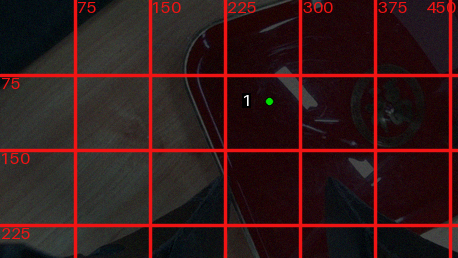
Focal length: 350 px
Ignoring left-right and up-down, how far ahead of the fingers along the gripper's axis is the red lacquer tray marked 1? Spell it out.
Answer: Seventy-five millimetres.
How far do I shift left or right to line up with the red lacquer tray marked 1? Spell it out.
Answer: Left five millimetres.
